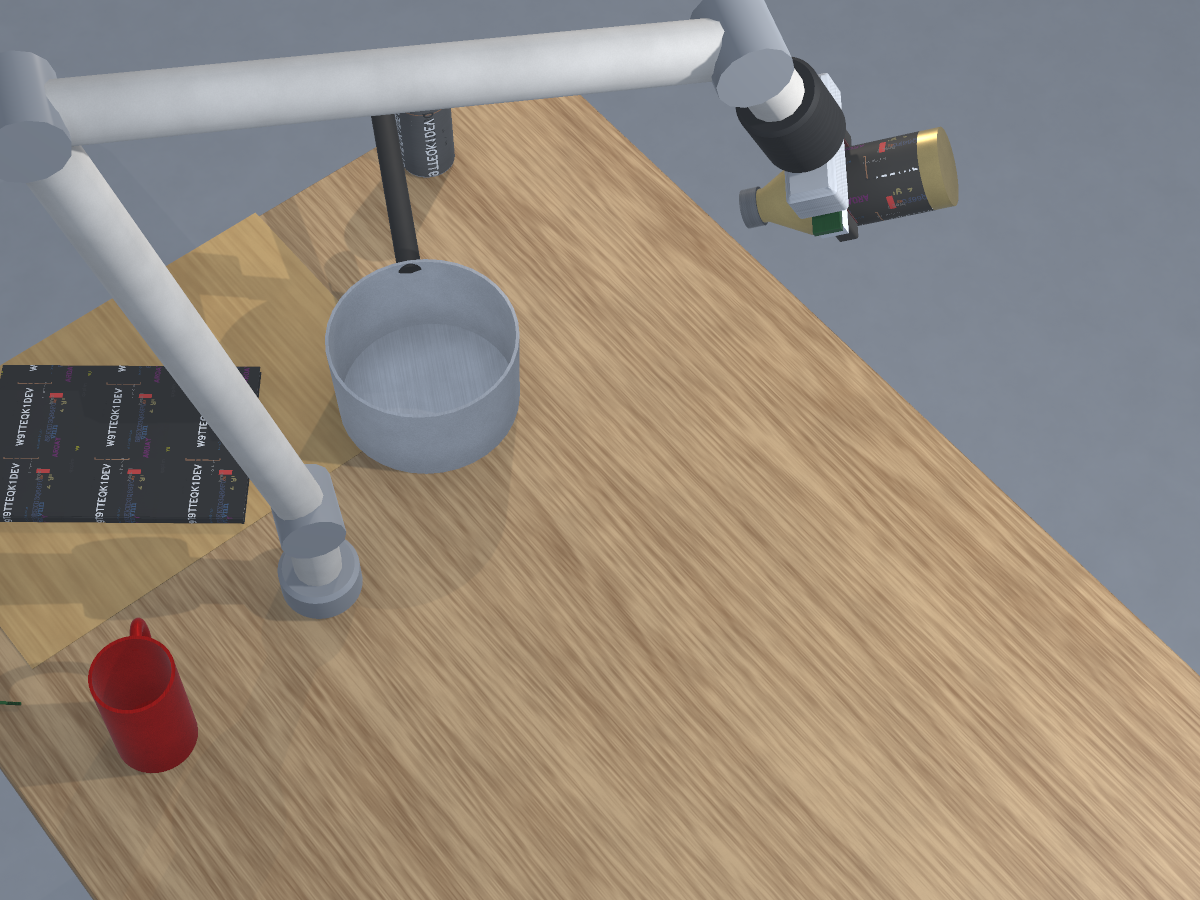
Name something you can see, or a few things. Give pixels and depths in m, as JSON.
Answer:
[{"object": "pot", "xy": [422, 348], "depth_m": 1.939}, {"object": "mug", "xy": [136, 686], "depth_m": 1.720}]

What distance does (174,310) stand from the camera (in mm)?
1420

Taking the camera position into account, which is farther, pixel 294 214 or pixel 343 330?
pixel 294 214

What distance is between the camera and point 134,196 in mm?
2973

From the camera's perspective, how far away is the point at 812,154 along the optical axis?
4.761ft

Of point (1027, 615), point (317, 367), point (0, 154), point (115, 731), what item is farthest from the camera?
point (317, 367)

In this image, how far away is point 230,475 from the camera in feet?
6.096

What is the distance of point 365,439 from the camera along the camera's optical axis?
1855 millimetres

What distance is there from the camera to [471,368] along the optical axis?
6.323 feet

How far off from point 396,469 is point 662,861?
434mm

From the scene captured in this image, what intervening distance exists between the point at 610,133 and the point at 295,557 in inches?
24.07

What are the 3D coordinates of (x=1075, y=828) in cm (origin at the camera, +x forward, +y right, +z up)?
(169.4, 38.4, -30.5)

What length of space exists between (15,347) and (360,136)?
579 mm

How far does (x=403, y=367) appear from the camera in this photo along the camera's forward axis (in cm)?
192.8

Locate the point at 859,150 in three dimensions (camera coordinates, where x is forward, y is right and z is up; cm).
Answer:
(154.0, 19.0, 22.0)

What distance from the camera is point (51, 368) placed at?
1.919 m

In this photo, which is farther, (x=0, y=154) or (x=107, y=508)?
(x=107, y=508)

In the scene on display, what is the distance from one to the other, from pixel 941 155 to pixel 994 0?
1.764 metres
